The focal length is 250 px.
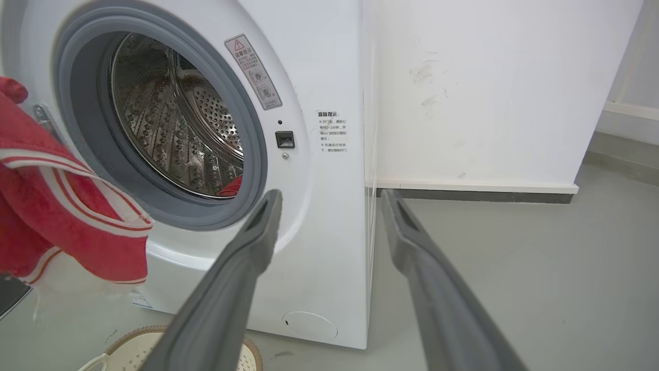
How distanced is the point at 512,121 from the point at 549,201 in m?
0.35

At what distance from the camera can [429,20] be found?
0.69 meters

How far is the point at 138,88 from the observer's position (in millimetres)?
536

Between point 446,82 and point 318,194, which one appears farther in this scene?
point 446,82

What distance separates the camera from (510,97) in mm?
740

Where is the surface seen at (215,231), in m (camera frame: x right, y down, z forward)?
(-0.201, 0.087, 0.448)

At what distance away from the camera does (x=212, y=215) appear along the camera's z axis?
0.43 meters

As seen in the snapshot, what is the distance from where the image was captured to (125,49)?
1.373ft

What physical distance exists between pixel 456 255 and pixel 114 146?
876 mm

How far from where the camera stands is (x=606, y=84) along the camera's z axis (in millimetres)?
657

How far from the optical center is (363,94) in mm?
259

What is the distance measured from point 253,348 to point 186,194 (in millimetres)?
325

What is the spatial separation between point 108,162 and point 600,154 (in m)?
1.70

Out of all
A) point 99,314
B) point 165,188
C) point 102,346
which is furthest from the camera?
point 99,314

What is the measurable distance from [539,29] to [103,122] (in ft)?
3.35

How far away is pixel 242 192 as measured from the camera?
1.225 feet

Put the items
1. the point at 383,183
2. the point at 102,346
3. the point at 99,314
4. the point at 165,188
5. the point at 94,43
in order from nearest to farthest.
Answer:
the point at 94,43
the point at 165,188
the point at 102,346
the point at 99,314
the point at 383,183

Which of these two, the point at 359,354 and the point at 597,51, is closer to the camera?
the point at 359,354

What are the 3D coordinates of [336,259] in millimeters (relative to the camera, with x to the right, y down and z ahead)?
(14, 121, 393)

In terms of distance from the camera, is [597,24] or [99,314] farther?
[99,314]

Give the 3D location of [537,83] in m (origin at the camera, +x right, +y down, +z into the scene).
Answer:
(0.604, -0.285, 0.702)

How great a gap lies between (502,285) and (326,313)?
0.49 metres

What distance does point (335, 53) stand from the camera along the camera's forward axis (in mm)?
242
